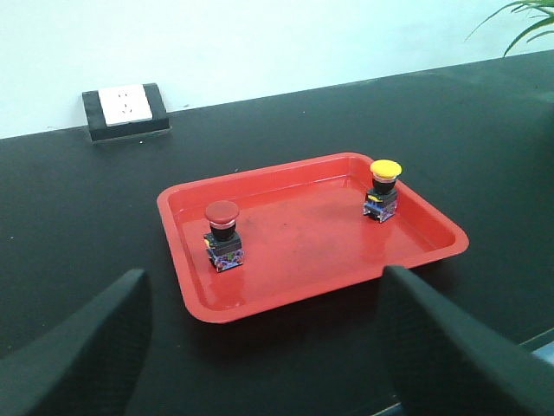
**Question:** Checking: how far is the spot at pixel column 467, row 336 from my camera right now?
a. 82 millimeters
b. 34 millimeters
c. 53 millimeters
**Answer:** a

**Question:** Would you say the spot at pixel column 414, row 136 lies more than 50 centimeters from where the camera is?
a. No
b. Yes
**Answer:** b

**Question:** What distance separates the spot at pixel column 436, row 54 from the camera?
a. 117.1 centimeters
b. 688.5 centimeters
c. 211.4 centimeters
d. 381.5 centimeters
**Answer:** a

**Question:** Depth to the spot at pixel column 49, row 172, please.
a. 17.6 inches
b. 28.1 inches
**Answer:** b

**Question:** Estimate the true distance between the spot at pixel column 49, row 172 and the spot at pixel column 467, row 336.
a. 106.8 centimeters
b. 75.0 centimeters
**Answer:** b

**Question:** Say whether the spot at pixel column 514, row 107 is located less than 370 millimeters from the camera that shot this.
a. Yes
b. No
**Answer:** b

